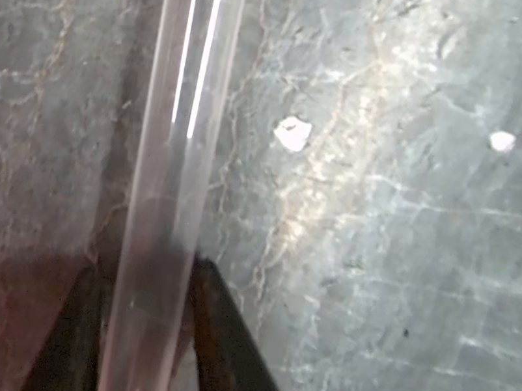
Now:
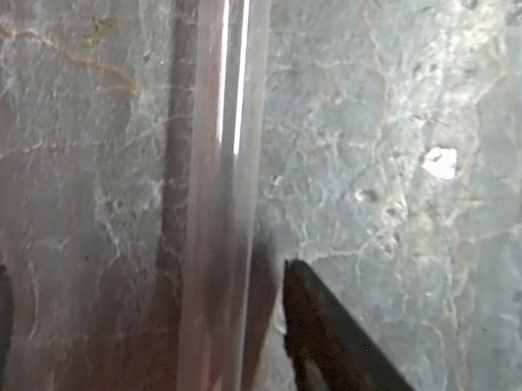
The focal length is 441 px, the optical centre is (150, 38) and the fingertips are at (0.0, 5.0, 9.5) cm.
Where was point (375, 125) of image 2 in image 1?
[241, 77]
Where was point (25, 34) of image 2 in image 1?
out of view
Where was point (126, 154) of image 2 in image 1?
out of view
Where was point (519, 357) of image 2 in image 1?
[309, 339]
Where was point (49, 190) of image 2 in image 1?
out of view
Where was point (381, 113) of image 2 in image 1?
[250, 66]
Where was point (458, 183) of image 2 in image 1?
[303, 158]
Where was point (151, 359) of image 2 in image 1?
out of view
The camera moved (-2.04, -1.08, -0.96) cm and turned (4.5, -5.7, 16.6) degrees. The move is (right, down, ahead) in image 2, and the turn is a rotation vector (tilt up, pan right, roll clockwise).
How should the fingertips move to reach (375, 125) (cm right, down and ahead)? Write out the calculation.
Same point in image 1: (241, 77)
Lens distortion: small
With the camera's turn undone = (241, 77) rotated by (-4.5, 5.7, -16.6) degrees = (301, 78)
Shift in x = 301 - 375 = -74 px
Pixels from centre = 301 - 150 = 151 px
Depth = (focal length × move right - pixels from centre × move ahead) / shift = (441 × (-2.04) - 151 × (-0.96)) / (-74) = (-899.64 - (-144.96)) / (-74) = -754.68 / (-74) = 10.2 cm
Right of the camera = (x - centre x) × depth / focal length = (375 - 150) × 10.2 / 441 = 5.2 cm
Down from the camera = (y - centre y) × depth / focal length = (125 - 38) × 10.2 / 441 = 2.0 cm
Offset = (right, down, depth) - fingertips = (5.2, 2.0, 10.2) - (0.0, 5.0, 9.5) = (5.2, -3.0, 0.7) cm
Is that point where the fingertips would close? no
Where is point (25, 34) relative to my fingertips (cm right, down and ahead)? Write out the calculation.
Same point in image 1: out of view, so can't triangulate
Estimated depth ≈ 10.8 cm
Right of the camera = (x - centre x) × depth / focal length = (25 - 150) × 10.8 / 441 = -3.1 cm
Down from the camera = (y - centre y) × depth / focal length = (34 - 38) × 10.8 / 441 = -0.1 cm
Offset = (right, down, depth) - fingertips = (-3.1, -0.1, 10.8) - (0.0, 5.0, 9.5) = (-3.1, -5.1, 1.3) cm
Is that point where the fingertips would close? no
